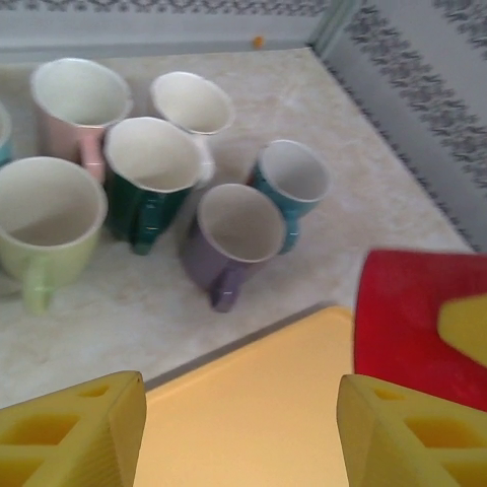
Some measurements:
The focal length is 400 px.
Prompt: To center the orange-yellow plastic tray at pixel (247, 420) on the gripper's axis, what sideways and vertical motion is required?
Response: 0.5 cm right; 23.5 cm down

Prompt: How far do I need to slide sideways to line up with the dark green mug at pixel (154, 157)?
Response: 8.2 cm left

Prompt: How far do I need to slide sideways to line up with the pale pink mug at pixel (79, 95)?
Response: 15.1 cm left

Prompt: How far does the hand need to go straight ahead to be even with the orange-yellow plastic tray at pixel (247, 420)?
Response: 19.2 cm

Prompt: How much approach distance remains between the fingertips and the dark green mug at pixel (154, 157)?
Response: 30.3 cm

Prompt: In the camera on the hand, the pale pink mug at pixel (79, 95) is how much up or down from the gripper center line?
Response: 3.6 cm up

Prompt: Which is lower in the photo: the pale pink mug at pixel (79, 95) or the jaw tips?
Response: the jaw tips

